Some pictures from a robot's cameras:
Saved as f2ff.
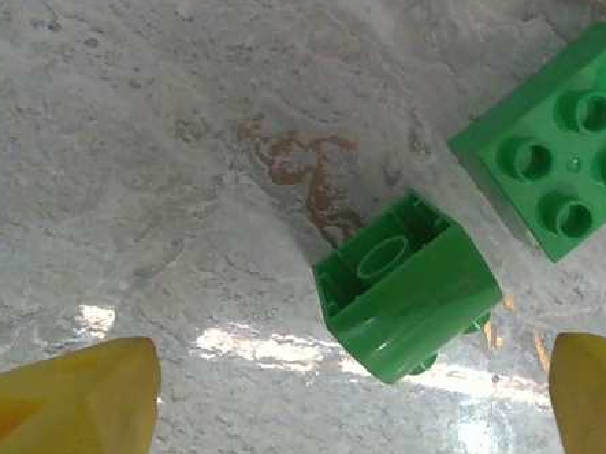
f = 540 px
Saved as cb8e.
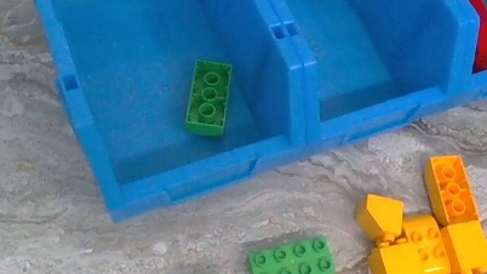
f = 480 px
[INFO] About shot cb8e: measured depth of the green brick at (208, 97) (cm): 41.8
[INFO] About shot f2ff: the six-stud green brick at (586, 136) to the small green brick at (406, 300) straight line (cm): 5.2
